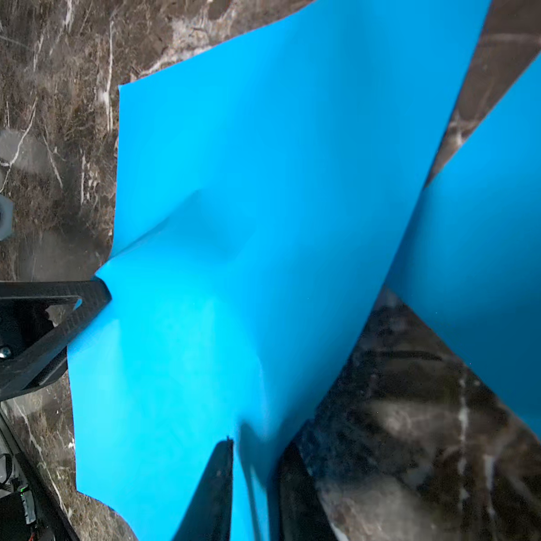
<question>Which vertical edge of the picture, left or right, is nearest to the marble at (x=425, y=463)?</question>
<answer>right</answer>
<question>To push the marble at (x=425, y=463) off the nearer of the photo's left and right edges, which side of it do I poke, right or left?</question>
<answer>left</answer>
